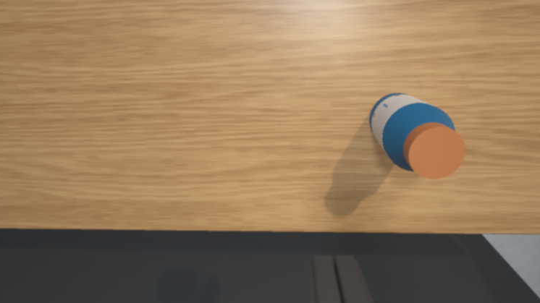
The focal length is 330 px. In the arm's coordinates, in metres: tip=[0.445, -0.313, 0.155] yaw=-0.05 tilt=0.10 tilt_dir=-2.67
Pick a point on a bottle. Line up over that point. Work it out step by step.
Bottle: at (417, 136)
Spot straight below the gripper: (325, 131)
Error right in the picture ≈ 0.048 m
Error up in the picture ≈ 0.021 m
Picture right, in the arm's axes = (cos(yaw), sin(yaw)) = (cos(-0.05), sin(-0.05)) = (0.999, -0.050)
Picture up, in the arm's axes = (-sin(yaw), cos(yaw)) = (0.050, 0.999)
Move = error right × picture right + error up × picture up = 0.048 × (0.999, -0.050) + 0.021 × (0.050, 0.999) = (0.049, 0.019) m
Goal = tip + move = (0.445, -0.313) + (0.049, 0.019) = (0.494, -0.294) m
Length of the move = √(0.049² + 0.019²) = 0.053 m
Lined up already (within 0.02 m)? 0.053 ≥ 0.02, so no
